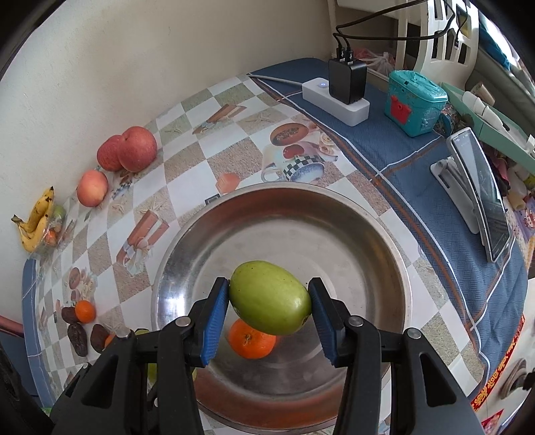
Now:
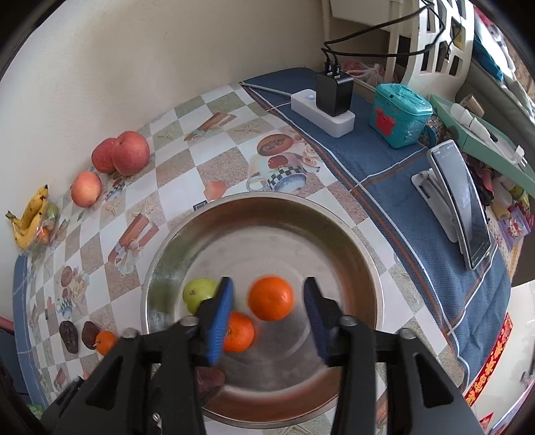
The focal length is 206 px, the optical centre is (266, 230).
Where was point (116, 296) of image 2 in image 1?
[125, 298]
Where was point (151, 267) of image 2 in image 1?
[161, 266]
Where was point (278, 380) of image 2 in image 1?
[300, 384]
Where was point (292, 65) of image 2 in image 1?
[300, 55]
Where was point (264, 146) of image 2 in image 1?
[278, 135]
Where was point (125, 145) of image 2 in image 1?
[131, 141]
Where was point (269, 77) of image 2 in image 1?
[277, 67]
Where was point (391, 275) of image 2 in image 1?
[416, 269]
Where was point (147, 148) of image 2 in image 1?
[154, 143]
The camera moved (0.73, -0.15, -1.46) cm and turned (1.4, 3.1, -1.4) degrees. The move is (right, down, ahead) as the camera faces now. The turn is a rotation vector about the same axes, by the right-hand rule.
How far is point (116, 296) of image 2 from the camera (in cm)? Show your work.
Same point in image 1: (125, 298)
Lens distortion: too large to triangulate
Depth ≈ 20.8 cm
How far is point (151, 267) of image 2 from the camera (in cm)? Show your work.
Same point in image 1: (161, 266)
Lens distortion: too large to triangulate
Depth ≈ 18.5 cm
